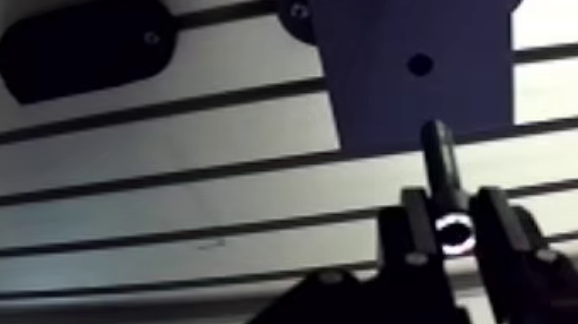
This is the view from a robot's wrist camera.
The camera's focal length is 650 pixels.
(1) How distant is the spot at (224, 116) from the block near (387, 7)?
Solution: 5.8 inches
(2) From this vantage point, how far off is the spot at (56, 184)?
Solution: 15.6 inches
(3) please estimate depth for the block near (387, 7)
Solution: 9.0 inches
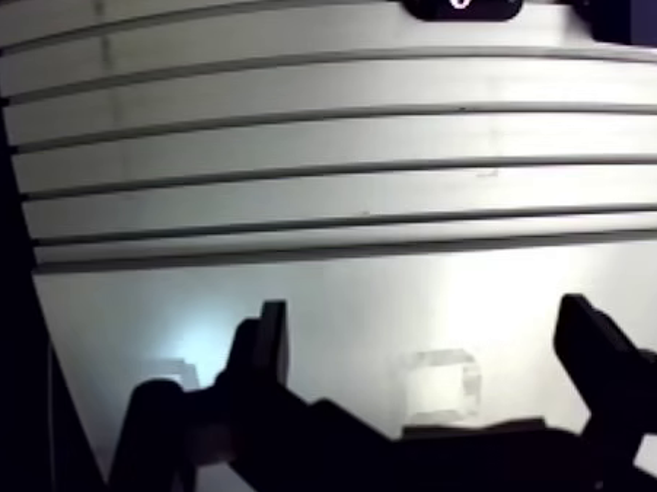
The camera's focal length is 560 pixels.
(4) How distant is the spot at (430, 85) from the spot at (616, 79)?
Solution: 7.2 inches
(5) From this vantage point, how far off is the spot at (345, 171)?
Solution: 19.7 inches
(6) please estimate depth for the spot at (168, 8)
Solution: 17.3 inches
